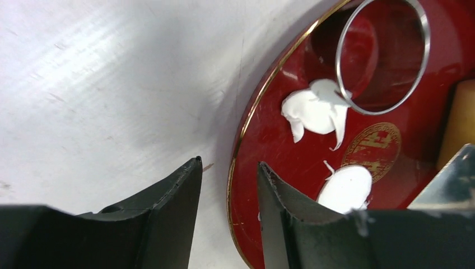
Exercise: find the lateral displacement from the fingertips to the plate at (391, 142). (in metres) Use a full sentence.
Seen from the wrist camera, the plate at (391, 142) is offset from the fingertips by 0.155 m to the right.
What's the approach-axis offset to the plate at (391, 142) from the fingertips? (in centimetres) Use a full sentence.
Measured along the approach axis, the fingertips are short of the plate at (391, 142) by 6.4 cm.
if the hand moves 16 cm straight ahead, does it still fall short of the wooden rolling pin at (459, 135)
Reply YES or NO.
NO
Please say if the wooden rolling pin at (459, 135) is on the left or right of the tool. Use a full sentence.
For alignment with the wooden rolling pin at (459, 135), the direction of travel is right.
